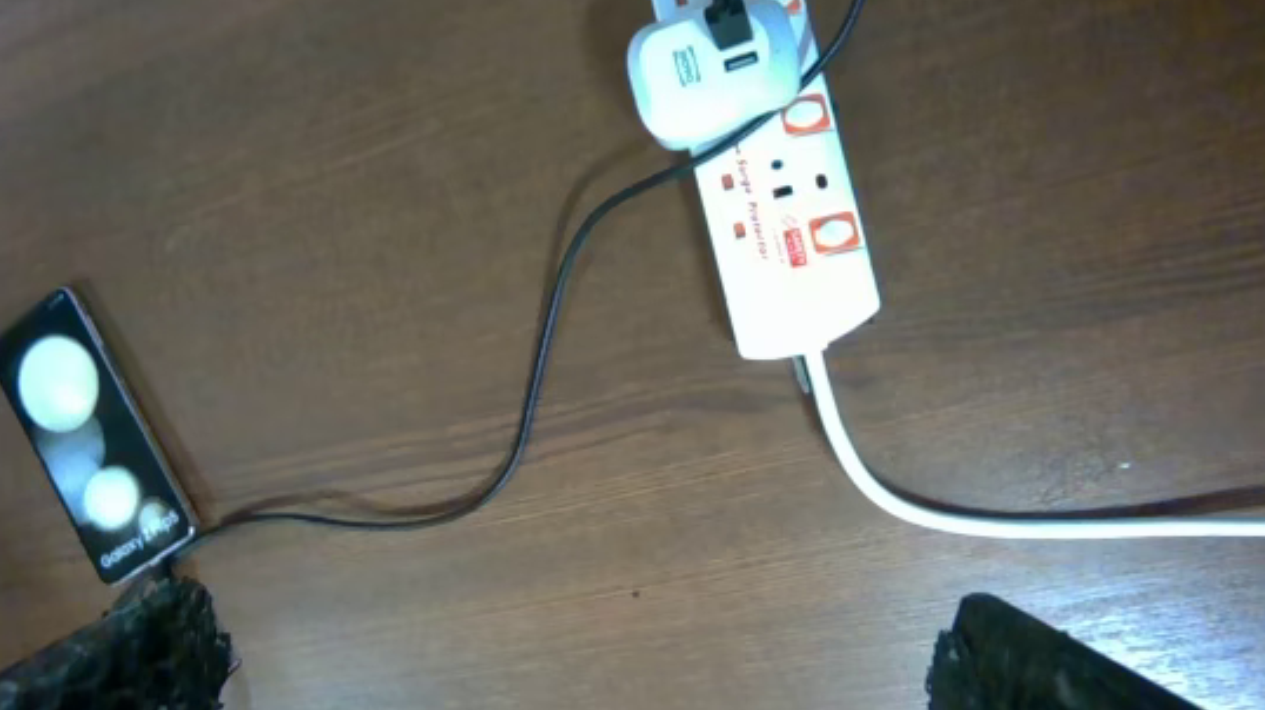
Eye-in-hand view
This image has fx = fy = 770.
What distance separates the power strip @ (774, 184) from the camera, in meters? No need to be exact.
Approximately 0.34 meters
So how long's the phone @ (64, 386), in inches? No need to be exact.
Approximately 7 inches
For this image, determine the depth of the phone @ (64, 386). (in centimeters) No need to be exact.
Approximately 44 centimeters
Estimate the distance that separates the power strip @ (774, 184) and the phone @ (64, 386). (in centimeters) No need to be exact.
Approximately 41 centimeters
